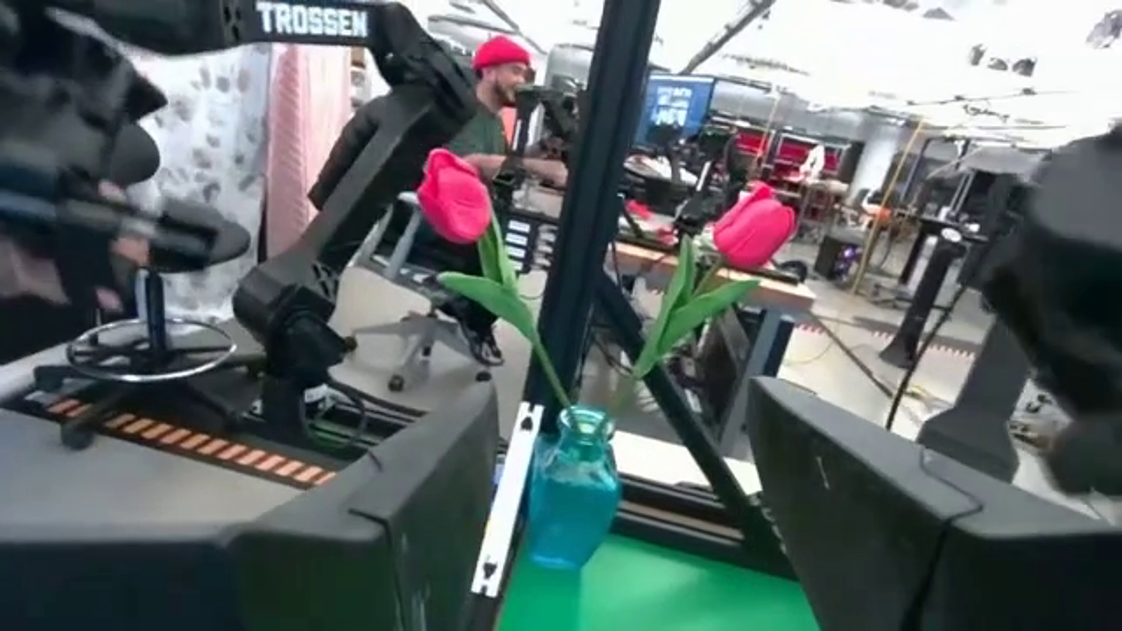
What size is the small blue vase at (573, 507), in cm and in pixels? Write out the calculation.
Real span ≈ 13.3 cm
Edges: (569, 568), (582, 407)
Span in pixels = √((582 − 569)² + (568 − 407)²) = 162 px
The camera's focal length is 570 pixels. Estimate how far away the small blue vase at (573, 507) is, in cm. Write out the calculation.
Distance from the camera = focal length × real span ÷ span in pixels = 570 × 13.3 ÷ 162 = 46.8 cm
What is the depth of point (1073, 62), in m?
4.241
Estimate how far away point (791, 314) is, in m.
1.792
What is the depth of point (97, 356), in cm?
204.5
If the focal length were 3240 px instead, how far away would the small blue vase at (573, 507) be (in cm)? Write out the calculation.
Distance from the camera = focal length × real span ÷ span in pixels = 3240 × 13.3 ÷ 162 = 266.0 cm
